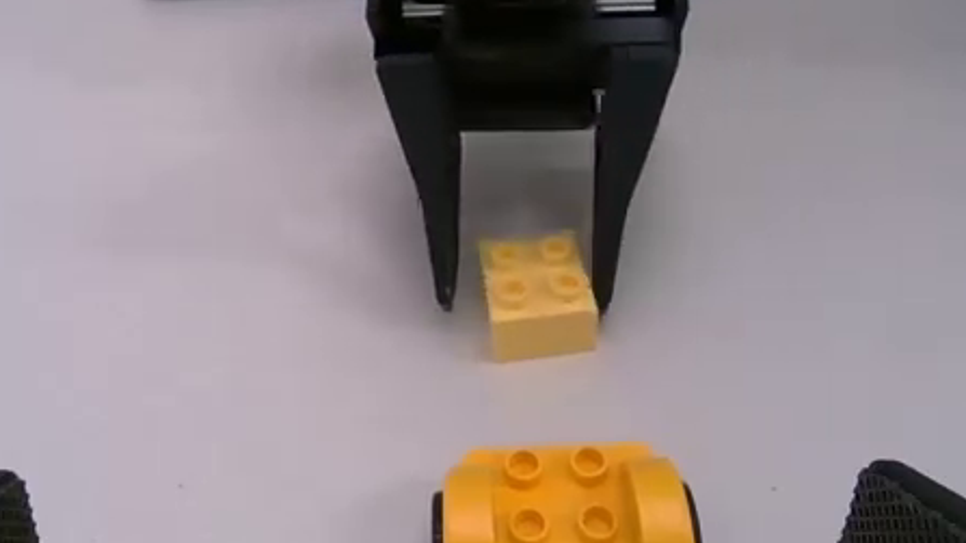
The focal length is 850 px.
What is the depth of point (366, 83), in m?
0.40
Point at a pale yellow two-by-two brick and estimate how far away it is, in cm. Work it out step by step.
Position in the image: (541, 308)
Endpoints: (533, 237), (546, 356)
Apparent size = sqrt((546 - 533)**2 + (356 - 237)**2) = 120 px
Physical size ~ 3.9 cm
Depth = focal length * physical size / apparent size = 850 * 3.9 / 120 = 27.6 cm
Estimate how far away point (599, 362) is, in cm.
25.9
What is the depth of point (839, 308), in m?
0.27
